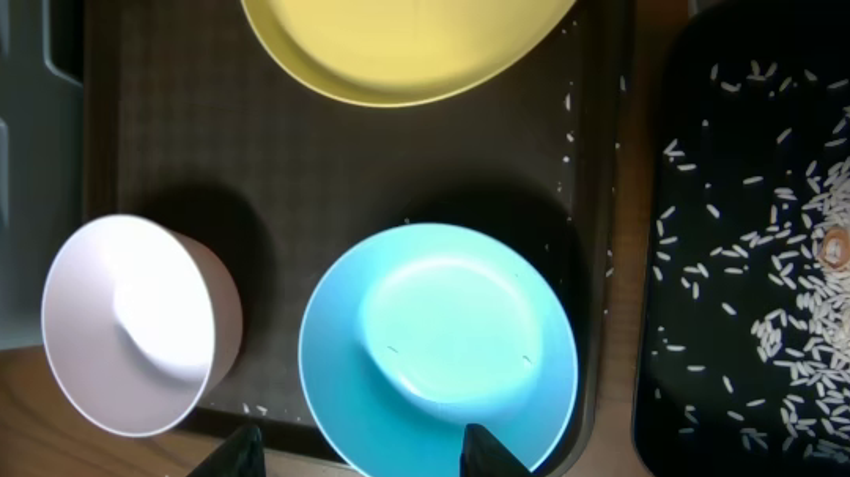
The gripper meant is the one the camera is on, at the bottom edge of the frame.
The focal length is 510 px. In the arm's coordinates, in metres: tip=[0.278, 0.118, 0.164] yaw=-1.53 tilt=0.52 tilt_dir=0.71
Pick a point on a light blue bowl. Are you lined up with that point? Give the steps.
Light blue bowl: at (435, 348)
Going straight down, the gripper lands at: (471, 341)
Gap right in the picture ≈ -0.018 m
Gap up in the picture ≈ -0.004 m
Picture right, in the arm's axes = (cos(yaw), sin(yaw)) = (cos(-1.53), sin(-1.53)) = (0.041, -0.999)
Picture up, in the arm's axes = (-sin(yaw), cos(yaw)) = (0.999, 0.041)
Move = gap right * picture right + gap up * picture up = -0.018 * (0.041, -0.999) + (-0.004) * (0.999, 0.041) = (-0.005, 0.018) m
New position = tip + move = (0.278, 0.118) + (-0.005, 0.018) = (0.273, 0.136) m
Distance to move = sqrt((-0.005)^2 + 0.018^2) = 0.019 m
Lined up (within 0.02 m)? 0.019 < 0.02, so yes
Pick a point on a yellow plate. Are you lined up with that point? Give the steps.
Yellow plate: at (380, 52)
Going straight down, the gripper lands at: (471, 341)
Gap right in the picture ≈ -0.047 m
Gap up in the picture ≈ 0.147 m
Picture right, in the arm's axes = (cos(yaw), sin(yaw)) = (cos(-1.53), sin(-1.53)) = (0.041, -0.999)
Picture up, in the arm's axes = (-sin(yaw), cos(yaw)) = (0.999, 0.041)
Move = gap right * picture right + gap up * picture up = -0.047 * (0.041, -0.999) + 0.147 * (0.999, 0.041) = (0.145, 0.053) m
New position = tip + move = (0.278, 0.118) + (0.145, 0.053) = (0.423, 0.171) m
Distance to move = sqrt(0.145^2 + 0.053^2) = 0.154 m
Lined up (within 0.02 m)? 0.154 >= 0.02, so no
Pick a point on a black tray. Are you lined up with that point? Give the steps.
Black tray: at (277, 172)
Going straight down, the gripper lands at: (471, 341)
Gap right in the picture ≈ -0.107 m
Gap up in the picture ≈ 0.090 m
Picture right, in the arm's axes = (cos(yaw), sin(yaw)) = (cos(-1.53), sin(-1.53)) = (0.041, -0.999)
Picture up, in the arm's axes = (-sin(yaw), cos(yaw)) = (0.999, 0.041)
Move = gap right * picture right + gap up * picture up = -0.107 * (0.041, -0.999) + 0.090 * (0.999, 0.041) = (0.086, 0.111) m
New position = tip + move = (0.278, 0.118) + (0.086, 0.111) = (0.364, 0.229) m
Distance to move = sqrt(0.086^2 + 0.111^2) = 0.140 m
Lined up (within 0.02 m)? 0.140 >= 0.02, so no
